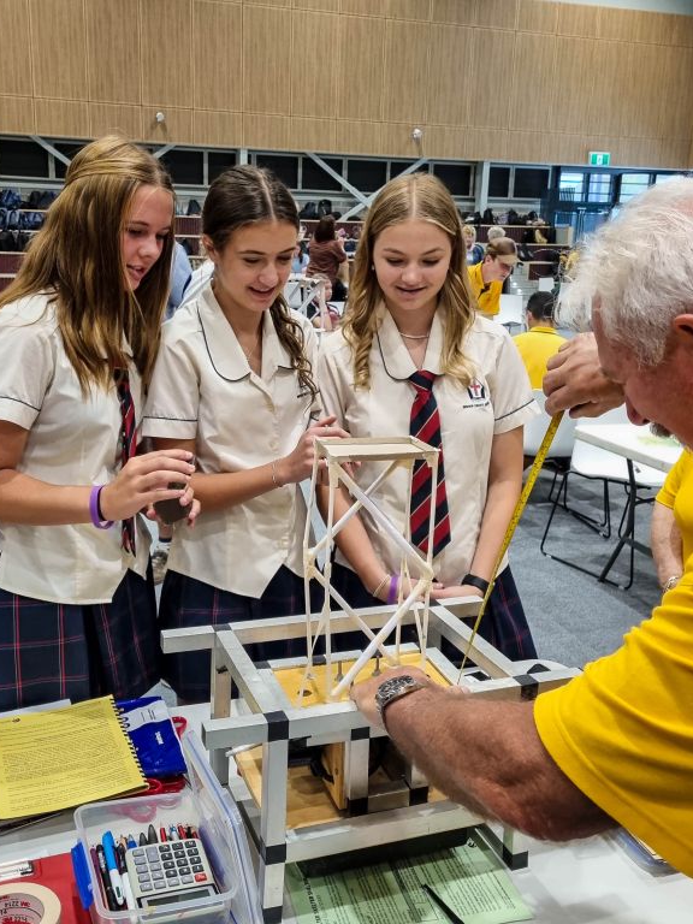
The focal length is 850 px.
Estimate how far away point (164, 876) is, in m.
1.06
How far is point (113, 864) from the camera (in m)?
1.06
